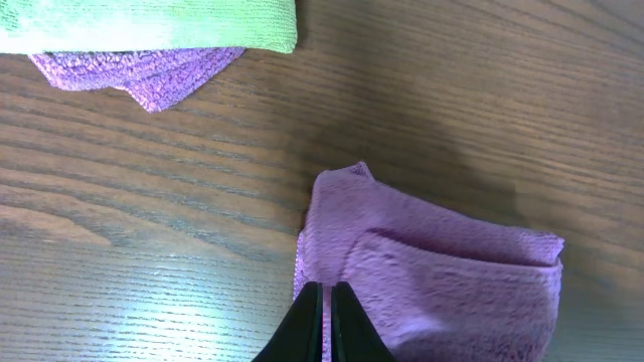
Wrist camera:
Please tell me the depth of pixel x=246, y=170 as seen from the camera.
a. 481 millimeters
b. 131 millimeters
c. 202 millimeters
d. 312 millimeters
c.
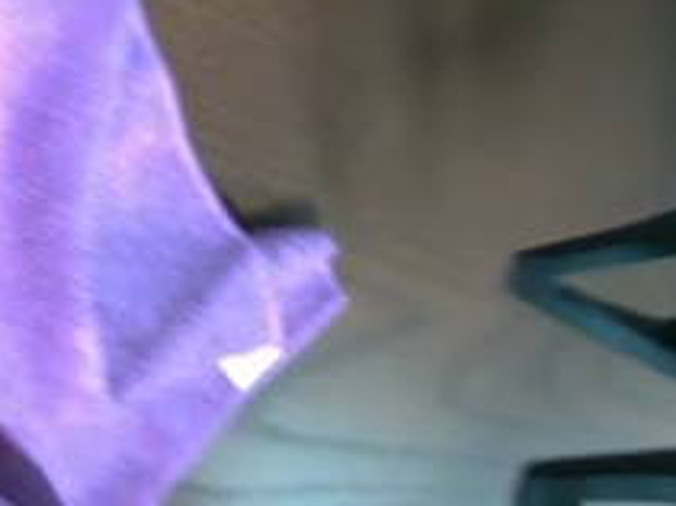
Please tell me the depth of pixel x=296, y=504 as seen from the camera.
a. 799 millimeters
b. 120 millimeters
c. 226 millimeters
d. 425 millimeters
d.
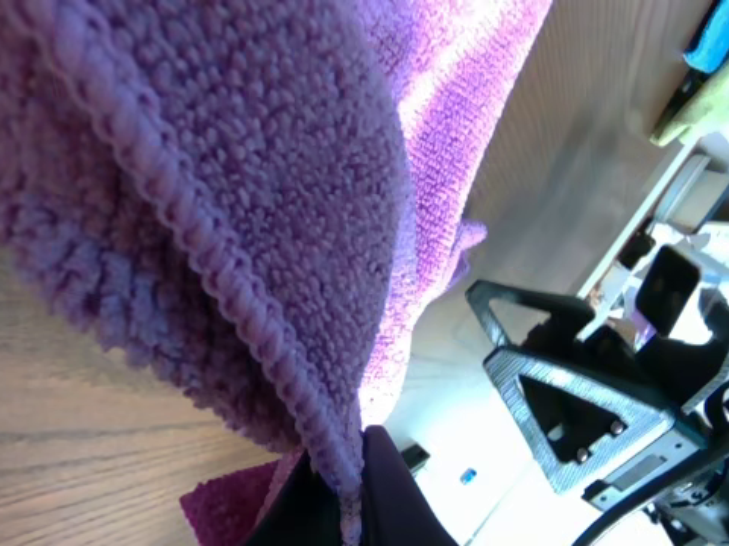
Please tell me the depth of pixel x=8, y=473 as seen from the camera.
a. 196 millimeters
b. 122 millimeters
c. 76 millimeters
b.
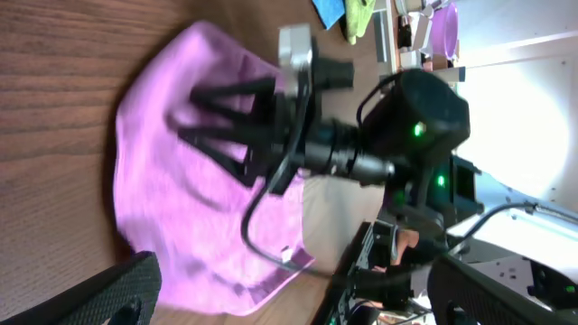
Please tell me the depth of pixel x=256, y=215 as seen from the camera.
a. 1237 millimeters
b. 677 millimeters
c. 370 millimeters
c.
